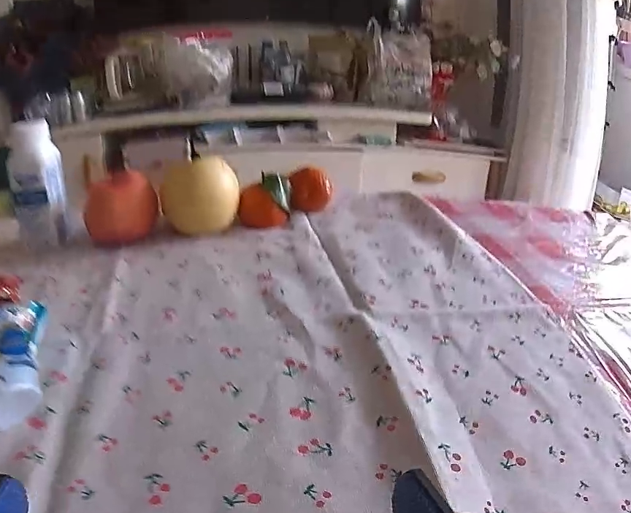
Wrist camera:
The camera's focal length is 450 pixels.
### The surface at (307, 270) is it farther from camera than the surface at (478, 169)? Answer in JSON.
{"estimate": false}

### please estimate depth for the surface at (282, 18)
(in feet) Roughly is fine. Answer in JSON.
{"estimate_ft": 5}

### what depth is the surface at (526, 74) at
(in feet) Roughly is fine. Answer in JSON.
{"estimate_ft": 5}

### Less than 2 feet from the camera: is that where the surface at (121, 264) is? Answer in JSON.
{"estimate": true}

